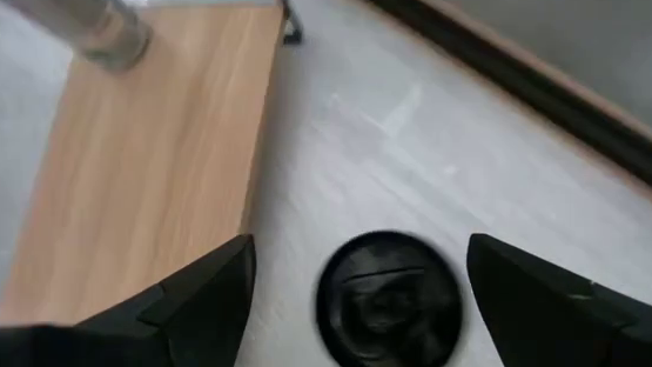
**From the camera's point of view, is pixel (414, 344) more than 0.1 m away?**
Yes.

**Ranking pixel (220, 248) and pixel (388, 231) by distance from the camera, which comes out farther? Tell me briefly.**
Looks like pixel (388, 231).

**Camera distance of pixel (435, 98) (m)? Tell me briefly.**
About 0.300 m from the camera.

**If I'm looking through this camera, how far away is pixel (466, 301) (m)? Tell me briefly.**
0.262 m.

**Report the point-to-point distance between pixel (466, 301) and pixel (236, 202). Give it in m. Tell me briefly.**
~0.173 m

**What's the spatial distance between pixel (435, 98) and pixel (414, 344) (m)? Tell me briefly.**
approx 0.182 m

**Is pixel (404, 219) more distant from the camera than 0.7 m?**
No.

